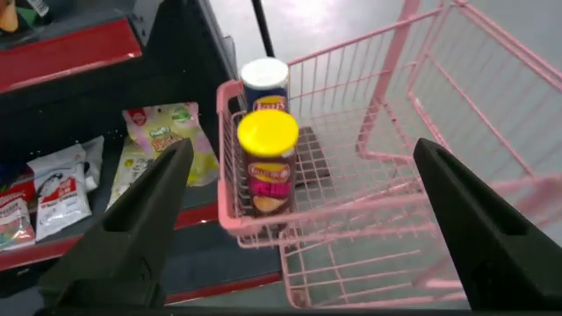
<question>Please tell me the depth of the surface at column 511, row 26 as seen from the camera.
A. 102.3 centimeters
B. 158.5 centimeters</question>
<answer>B</answer>
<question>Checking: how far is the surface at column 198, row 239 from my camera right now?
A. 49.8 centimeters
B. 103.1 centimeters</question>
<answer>B</answer>
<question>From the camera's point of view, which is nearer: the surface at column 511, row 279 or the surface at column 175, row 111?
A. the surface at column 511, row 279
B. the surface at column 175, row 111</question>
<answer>A</answer>
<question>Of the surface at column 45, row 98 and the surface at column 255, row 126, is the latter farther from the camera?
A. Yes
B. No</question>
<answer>B</answer>
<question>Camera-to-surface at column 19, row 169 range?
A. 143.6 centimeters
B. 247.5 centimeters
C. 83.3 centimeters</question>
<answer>C</answer>
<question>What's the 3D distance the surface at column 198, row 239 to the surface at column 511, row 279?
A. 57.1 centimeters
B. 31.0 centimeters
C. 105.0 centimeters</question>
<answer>C</answer>
